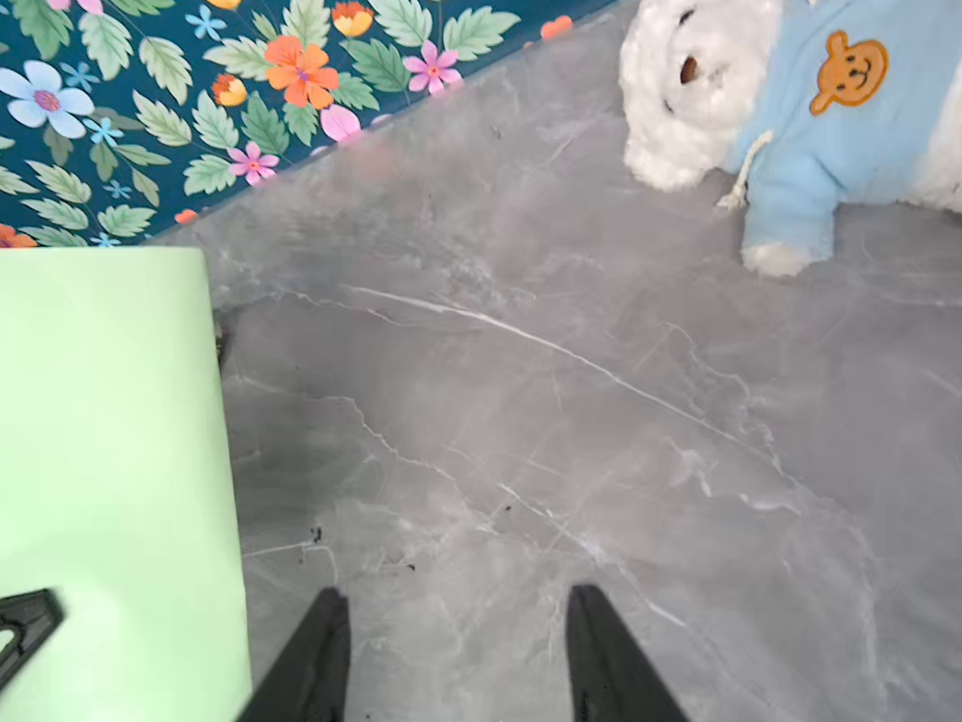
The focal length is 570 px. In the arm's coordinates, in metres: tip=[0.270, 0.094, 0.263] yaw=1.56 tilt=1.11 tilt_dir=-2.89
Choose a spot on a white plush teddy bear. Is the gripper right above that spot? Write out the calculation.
White plush teddy bear: pixel (856, 88)
Where the gripper would land: (683, 670)
Error right in the picture ≈ 0.148 m
Error up in the picture ≈ 0.238 m
Picture right, in the arm's axes = (cos(yaw), sin(yaw)) = (cos(1.56), sin(1.56)) = (0.011, 1.000)
Picture up, in the arm's axes = (-sin(yaw), cos(yaw)) = (-1.000, 0.011)
Move = error right · picture right + error up · picture up = 0.148 · (0.011, 1.000) + 0.238 · (-1.000, 0.011) = (-0.236, 0.151) m
New position = tip + move = (0.270, 0.094) + (-0.236, 0.151) = (0.034, 0.245) m
Length of the move = √((-0.236)² + 0.151²) = 0.280 m
Lined up (within 0.02 m)? 0.280 ≥ 0.02, so no
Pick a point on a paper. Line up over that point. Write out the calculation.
Paper: pixel (103, 492)
Where the gripper would land: (683, 670)
Error right in the picture ≈ -0.189 m
Error up in the picture ≈ 0.054 m
Picture right, in the arm's axes = (cos(yaw), sin(yaw)) = (cos(1.56), sin(1.56)) = (0.011, 1.000)
Picture up, in the arm's axes = (-sin(yaw), cos(yaw)) = (-1.000, 0.011)
Move = error right · picture right + error up · picture up = -0.189 · (0.011, 1.000) + 0.054 · (-1.000, 0.011) = (-0.056, -0.188) m
New position = tip + move = (0.270, 0.094) + (-0.056, -0.188) = (0.214, -0.094) m
Length of the move = √((-0.056)² + (-0.188)²) = 0.196 m
Lined up to begin with (within 0.02 m)? 0.196 ≥ 0.02, so no
